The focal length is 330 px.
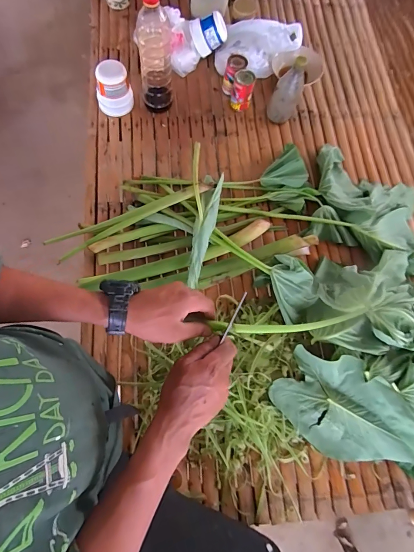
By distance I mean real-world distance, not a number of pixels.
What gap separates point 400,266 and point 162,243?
52.8 centimetres

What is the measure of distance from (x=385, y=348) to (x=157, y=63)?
2.614 ft

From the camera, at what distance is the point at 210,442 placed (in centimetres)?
62.3

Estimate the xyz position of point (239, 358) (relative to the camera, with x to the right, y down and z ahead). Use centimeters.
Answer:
(6.1, 16.6, 66.4)

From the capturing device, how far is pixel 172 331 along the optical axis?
425mm

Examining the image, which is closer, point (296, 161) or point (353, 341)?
point (353, 341)

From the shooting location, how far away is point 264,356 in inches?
26.36

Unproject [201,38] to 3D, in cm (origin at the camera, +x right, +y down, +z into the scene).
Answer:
(-1.9, -64.4, 87.0)

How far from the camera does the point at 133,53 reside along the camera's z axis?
3.027 ft

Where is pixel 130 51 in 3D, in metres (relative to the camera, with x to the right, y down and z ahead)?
(-0.225, -0.653, 0.921)

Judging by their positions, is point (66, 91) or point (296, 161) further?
point (66, 91)

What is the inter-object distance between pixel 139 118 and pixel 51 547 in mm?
885

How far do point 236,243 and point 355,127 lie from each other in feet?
1.713

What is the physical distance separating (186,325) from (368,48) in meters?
1.067

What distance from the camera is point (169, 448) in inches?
15.53

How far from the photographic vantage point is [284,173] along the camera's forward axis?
78.7 cm

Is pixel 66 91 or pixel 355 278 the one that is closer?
pixel 355 278

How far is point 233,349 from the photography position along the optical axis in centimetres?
45.2

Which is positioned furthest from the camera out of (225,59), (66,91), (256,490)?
(66,91)

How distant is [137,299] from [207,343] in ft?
0.393

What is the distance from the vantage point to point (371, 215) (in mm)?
769

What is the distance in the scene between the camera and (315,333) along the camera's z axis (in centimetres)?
66.4

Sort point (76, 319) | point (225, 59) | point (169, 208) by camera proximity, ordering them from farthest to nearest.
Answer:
point (225, 59), point (169, 208), point (76, 319)
